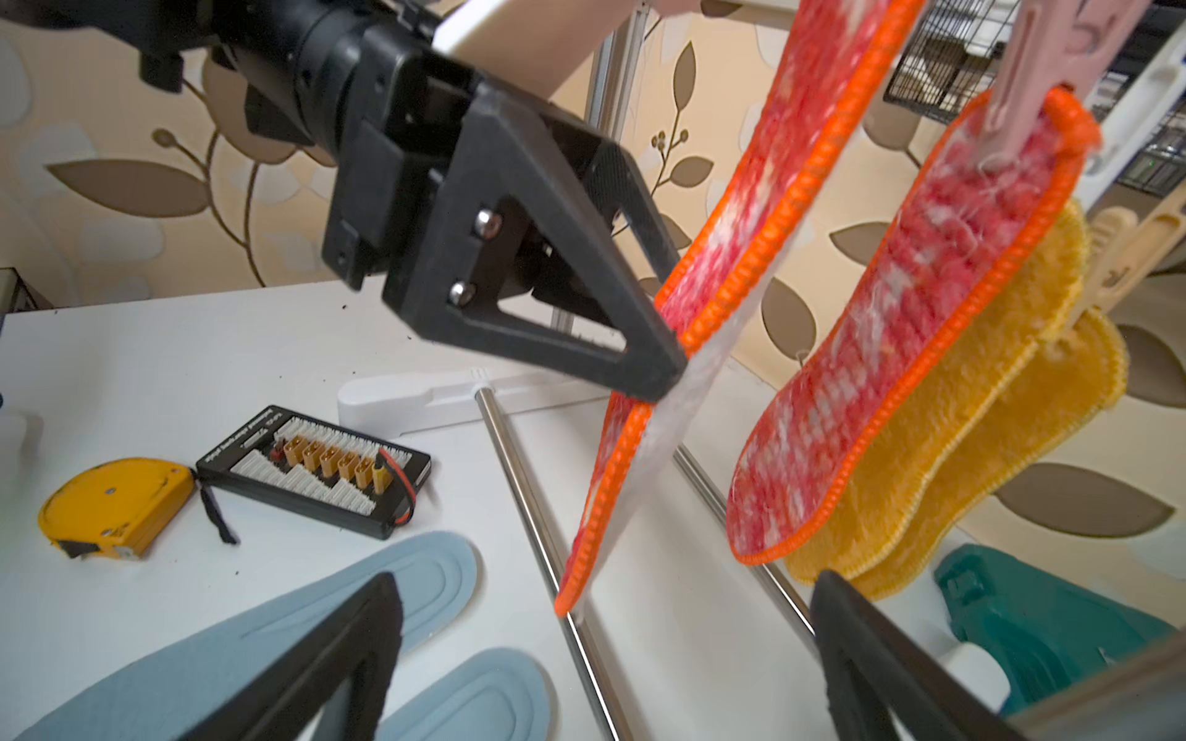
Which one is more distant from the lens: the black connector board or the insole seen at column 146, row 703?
black connector board
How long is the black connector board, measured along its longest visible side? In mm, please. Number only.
161
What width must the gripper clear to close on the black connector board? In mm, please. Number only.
72
